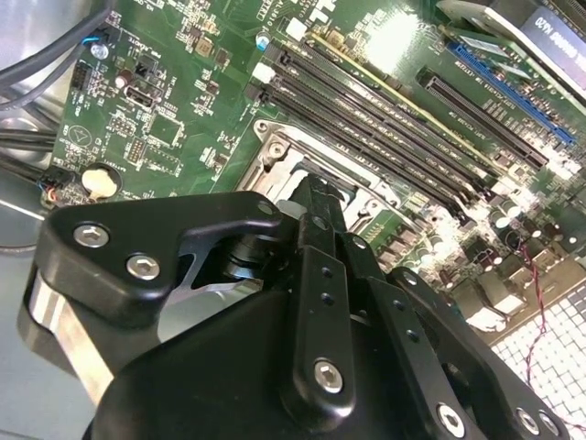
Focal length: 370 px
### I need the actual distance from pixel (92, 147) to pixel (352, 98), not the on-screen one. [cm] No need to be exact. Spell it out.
fifteen centimetres

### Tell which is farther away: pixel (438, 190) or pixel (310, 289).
pixel (438, 190)

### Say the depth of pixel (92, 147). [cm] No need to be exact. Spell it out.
twenty-one centimetres

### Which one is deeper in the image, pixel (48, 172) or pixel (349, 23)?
pixel (48, 172)

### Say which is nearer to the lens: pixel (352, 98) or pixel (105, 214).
pixel (105, 214)

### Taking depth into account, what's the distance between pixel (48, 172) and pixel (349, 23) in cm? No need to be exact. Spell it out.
eighteen centimetres

